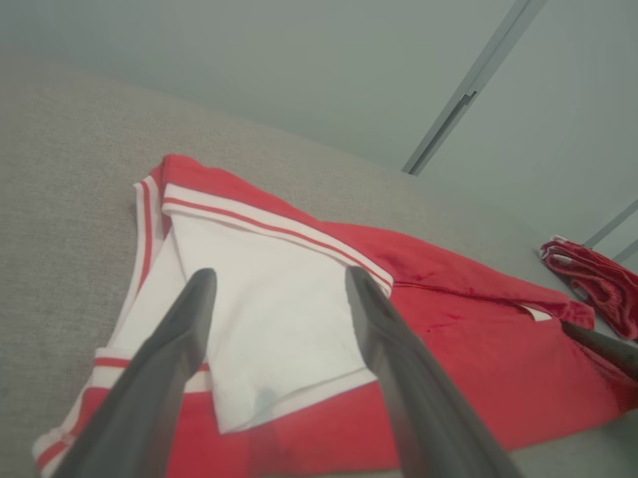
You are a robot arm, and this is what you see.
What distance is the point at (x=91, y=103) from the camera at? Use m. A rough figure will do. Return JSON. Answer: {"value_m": 0.27}
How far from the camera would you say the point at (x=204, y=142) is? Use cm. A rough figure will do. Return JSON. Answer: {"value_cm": 30}
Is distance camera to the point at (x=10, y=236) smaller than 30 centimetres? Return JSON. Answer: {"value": true}
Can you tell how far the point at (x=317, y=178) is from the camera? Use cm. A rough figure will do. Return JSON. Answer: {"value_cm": 35}
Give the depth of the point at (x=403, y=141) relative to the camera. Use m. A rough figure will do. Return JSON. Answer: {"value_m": 0.86}
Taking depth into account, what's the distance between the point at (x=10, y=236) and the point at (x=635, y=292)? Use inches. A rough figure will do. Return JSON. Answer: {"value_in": 24}
